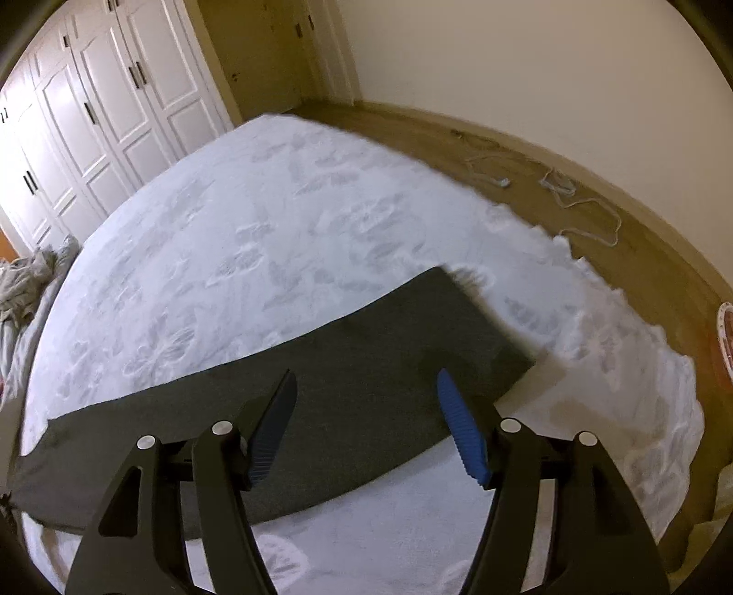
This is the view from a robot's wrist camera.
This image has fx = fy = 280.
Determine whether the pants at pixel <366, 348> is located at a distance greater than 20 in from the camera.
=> no
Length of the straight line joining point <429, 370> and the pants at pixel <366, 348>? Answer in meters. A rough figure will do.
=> approximately 0.05 m
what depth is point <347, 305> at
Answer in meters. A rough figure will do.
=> approximately 0.24 m
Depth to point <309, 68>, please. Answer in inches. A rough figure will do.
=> approximately 111 in
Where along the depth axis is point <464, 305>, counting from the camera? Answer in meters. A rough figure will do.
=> approximately 0.21 m
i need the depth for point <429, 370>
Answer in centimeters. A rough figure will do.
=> approximately 18 cm
